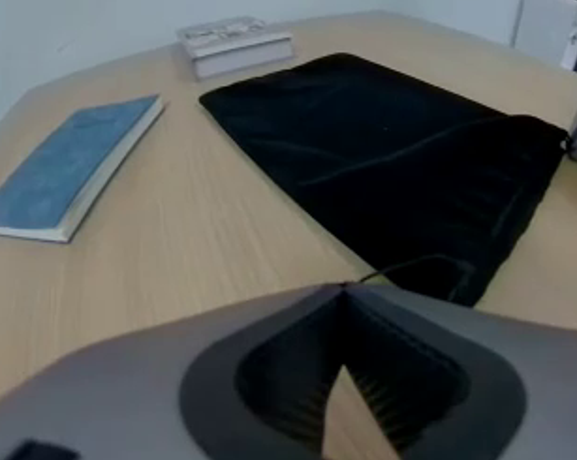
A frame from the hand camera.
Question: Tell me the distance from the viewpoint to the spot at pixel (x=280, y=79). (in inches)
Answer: 12.8 in.

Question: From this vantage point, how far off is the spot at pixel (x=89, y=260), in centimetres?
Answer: 18.8 cm.

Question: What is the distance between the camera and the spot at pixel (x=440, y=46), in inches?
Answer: 15.8 in.

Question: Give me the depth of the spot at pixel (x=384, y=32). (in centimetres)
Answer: 47.4 cm.

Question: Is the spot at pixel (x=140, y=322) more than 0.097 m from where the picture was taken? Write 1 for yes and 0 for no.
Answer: 1

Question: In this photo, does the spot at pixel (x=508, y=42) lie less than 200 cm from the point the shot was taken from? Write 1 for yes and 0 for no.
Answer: 1

